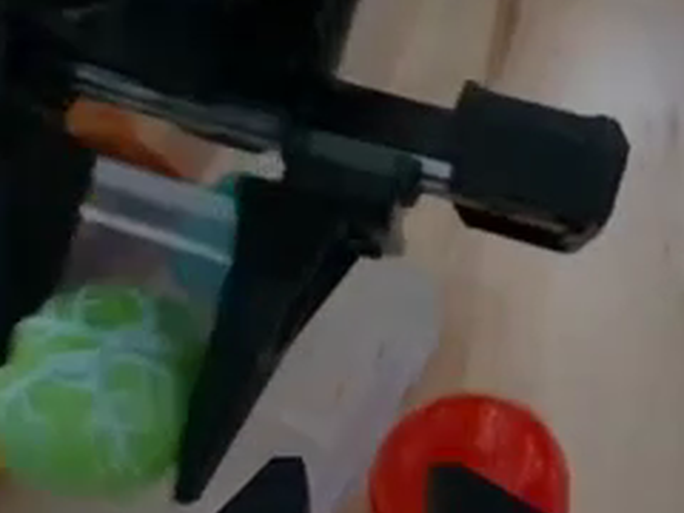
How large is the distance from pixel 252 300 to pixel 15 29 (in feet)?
0.252

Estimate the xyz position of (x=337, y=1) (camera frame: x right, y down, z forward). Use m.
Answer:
(-0.001, -0.053, 0.199)

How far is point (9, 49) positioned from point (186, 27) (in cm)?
3.9

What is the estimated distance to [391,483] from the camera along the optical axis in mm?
247

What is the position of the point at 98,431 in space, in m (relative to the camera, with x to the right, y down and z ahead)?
(-0.051, 0.037, 0.188)

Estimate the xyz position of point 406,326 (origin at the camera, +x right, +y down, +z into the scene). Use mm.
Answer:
(16, 19, 243)

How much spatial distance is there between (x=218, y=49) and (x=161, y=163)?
172 mm

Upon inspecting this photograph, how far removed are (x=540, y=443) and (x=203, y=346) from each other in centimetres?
9.8

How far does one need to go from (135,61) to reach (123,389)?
0.224ft

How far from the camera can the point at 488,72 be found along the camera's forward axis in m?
0.491

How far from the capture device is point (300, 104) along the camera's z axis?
7.46 inches

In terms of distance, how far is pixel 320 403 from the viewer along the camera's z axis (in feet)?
1.023

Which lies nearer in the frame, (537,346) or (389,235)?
(389,235)

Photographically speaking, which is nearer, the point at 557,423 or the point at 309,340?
the point at 557,423

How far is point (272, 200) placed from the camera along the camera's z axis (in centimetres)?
18.3

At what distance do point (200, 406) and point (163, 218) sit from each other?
0.107 m

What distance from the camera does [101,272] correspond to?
12.56 inches

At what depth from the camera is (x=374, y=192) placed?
17.5 centimetres

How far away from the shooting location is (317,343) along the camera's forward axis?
1.095 ft

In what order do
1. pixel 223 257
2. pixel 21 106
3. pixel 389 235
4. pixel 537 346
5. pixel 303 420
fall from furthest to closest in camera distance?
pixel 537 346
pixel 303 420
pixel 223 257
pixel 21 106
pixel 389 235

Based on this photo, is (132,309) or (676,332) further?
(676,332)

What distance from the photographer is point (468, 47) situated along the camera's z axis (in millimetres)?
511

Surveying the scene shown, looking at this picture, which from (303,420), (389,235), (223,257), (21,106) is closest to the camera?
(389,235)
